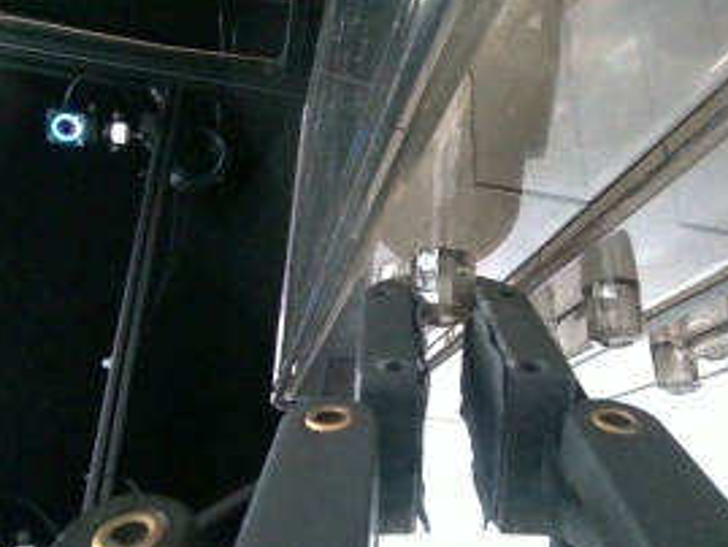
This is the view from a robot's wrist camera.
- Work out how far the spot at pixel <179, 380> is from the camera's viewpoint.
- 47.7 inches.
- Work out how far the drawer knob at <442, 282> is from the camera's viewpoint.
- 3.4 inches.
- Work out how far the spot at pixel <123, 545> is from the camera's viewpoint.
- 2.1 inches.
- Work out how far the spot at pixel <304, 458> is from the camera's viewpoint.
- 2.4 inches.
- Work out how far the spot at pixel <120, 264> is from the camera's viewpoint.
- 50.6 inches.
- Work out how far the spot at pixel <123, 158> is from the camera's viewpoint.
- 55.3 inches.
